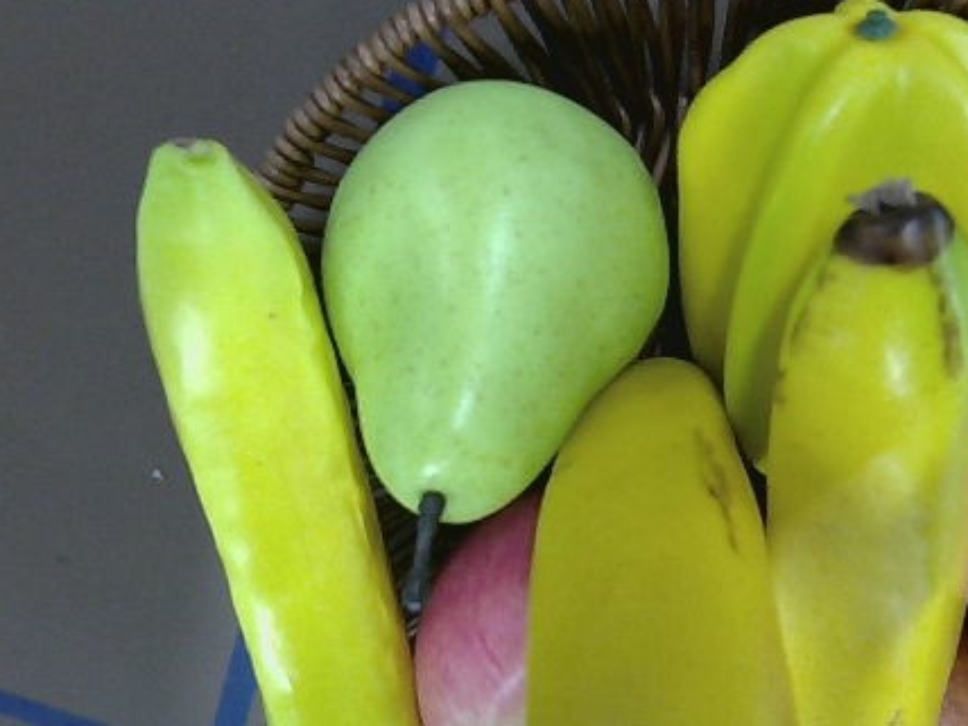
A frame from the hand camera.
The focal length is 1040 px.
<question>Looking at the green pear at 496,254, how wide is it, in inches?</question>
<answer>2.6 inches.</answer>
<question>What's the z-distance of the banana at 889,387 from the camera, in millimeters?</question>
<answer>157 millimeters.</answer>
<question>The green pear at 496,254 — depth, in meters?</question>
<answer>0.194 meters.</answer>
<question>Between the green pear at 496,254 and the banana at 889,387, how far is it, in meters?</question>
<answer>0.077 meters.</answer>
